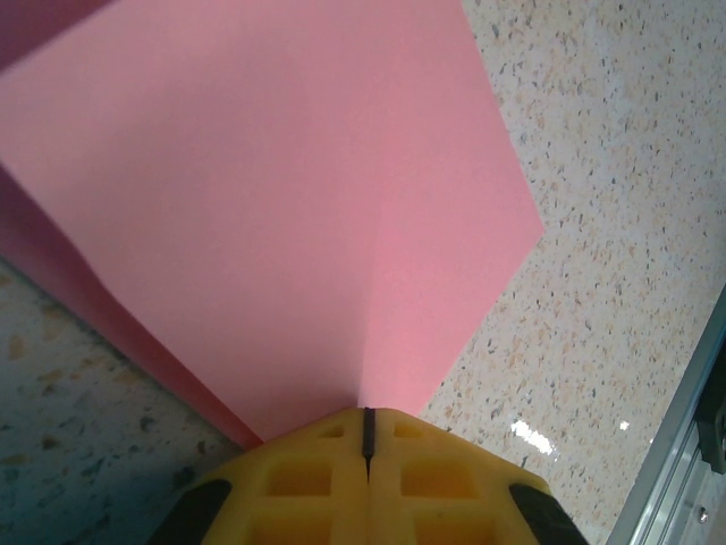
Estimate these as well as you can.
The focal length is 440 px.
(1) How far away does the spot at (332, 25) sit from the point where this was shot? Report lengths in cm.
Solution: Roughly 7.6 cm.
(2) How much farther from the camera is the spot at (708, 383) than the spot at (533, 111)? Report lengths in cm.
Solution: Estimated 15.1 cm.
(3) Guess how far the spot at (465, 394) is from the lens. Report lengths in cm.
Solution: Roughly 11.8 cm from the viewpoint.
(4) Farther one, the spot at (178, 116) or the spot at (609, 102)?
Solution: The spot at (609, 102) is more distant.
(5) Does the spot at (634, 101) sit beyond the 30 cm mark from the camera?
Solution: No
(6) Say how far the spot at (634, 101) is from the spot at (178, 116). Report lengths in cm.
Solution: Around 16.5 cm, point to point.
(7) Determine the distance from the spot at (332, 25) to the spot at (609, 102). Report lengths in cm.
Solution: Roughly 11.6 cm.
(8) Could you work out the distance between the spot at (708, 383) and the spot at (533, 111)? Report lengths in cm.
Solution: ~25.4 cm
